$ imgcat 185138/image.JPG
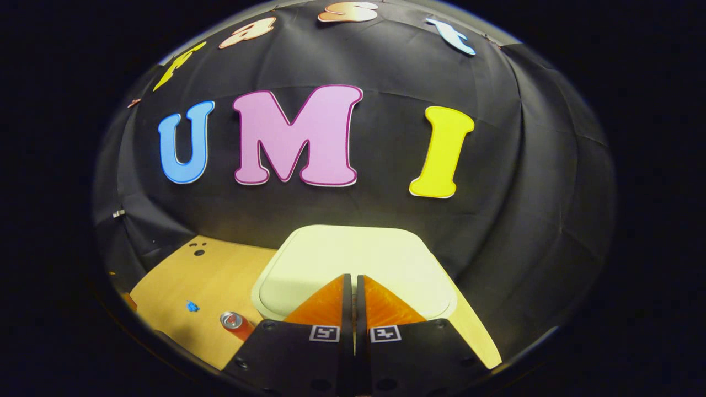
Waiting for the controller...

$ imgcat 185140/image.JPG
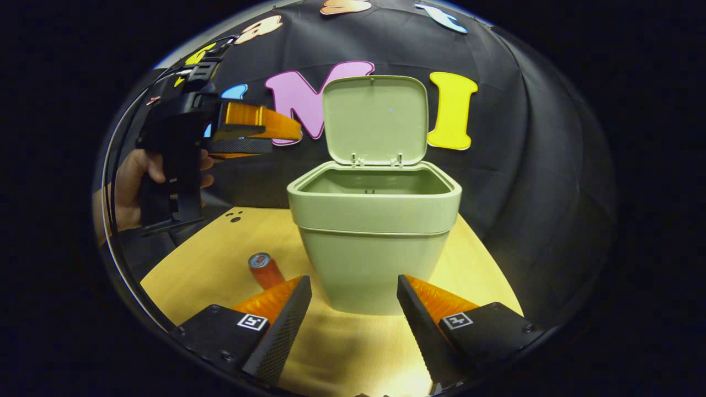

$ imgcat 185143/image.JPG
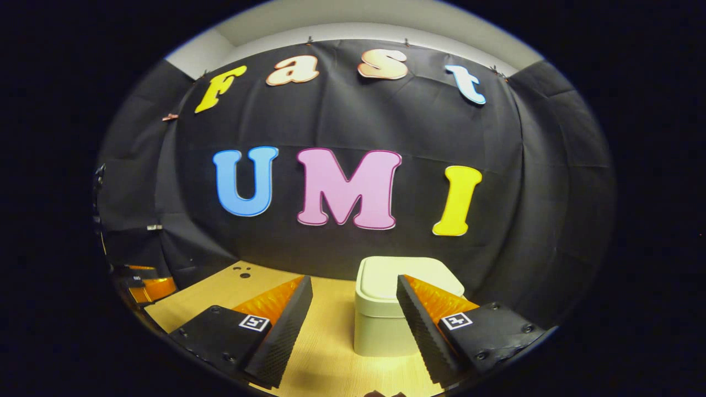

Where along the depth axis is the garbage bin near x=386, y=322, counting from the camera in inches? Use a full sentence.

The garbage bin near x=386, y=322 is at a depth of 9.0 in.

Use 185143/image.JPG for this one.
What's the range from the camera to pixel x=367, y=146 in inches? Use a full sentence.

Relative to the camera, pixel x=367, y=146 sits at a depth of 21.8 in.

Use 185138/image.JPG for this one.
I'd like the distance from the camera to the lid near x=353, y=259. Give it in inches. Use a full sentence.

In camera coordinates, the lid near x=353, y=259 has a depth of 8.1 in.

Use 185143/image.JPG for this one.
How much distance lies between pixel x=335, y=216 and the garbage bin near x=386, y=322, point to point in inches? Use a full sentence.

As the crow flies, pixel x=335, y=216 to the garbage bin near x=386, y=322 is 17.4 in.

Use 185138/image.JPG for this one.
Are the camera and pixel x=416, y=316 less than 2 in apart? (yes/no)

no

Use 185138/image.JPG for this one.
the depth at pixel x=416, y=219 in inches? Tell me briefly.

The z-distance from the camera to pixel x=416, y=219 is 20.3 in.

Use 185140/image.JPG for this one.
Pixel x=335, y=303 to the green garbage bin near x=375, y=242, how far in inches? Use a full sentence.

Pixel x=335, y=303 and the green garbage bin near x=375, y=242 sit about 7.9 in from each other.

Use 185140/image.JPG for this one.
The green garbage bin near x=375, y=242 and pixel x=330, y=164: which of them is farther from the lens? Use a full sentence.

When the green garbage bin near x=375, y=242 and pixel x=330, y=164 are compared by camera distance, the farther is pixel x=330, y=164.

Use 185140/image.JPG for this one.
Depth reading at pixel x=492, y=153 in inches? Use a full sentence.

Relative to the camera, pixel x=492, y=153 sits at a depth of 17.7 in.

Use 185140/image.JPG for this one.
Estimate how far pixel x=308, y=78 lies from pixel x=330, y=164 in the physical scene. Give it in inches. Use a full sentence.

Measured point to point, pixel x=330, y=164 and pixel x=308, y=78 are 14.3 in apart.

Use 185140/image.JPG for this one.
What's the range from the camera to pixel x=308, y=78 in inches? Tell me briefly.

The image puts pixel x=308, y=78 at a depth of 15.6 in.

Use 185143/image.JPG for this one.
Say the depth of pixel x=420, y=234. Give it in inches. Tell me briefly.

The distance between the lens and pixel x=420, y=234 is 23.9 in.

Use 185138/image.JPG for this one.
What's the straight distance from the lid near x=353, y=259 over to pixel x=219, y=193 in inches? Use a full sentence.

The direct distance between the lid near x=353, y=259 and pixel x=219, y=193 works out to 20.7 in.

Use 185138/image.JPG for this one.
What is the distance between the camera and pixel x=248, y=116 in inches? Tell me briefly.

The camera is separated from pixel x=248, y=116 by 14.0 in.

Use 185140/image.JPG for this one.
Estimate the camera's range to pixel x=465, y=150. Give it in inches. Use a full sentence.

Relative to the camera, pixel x=465, y=150 sits at a depth of 18.4 in.

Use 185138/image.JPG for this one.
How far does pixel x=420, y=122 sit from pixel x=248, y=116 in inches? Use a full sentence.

Measured in 3D, the distance from pixel x=248, y=116 to pixel x=420, y=122 is 17.8 in.

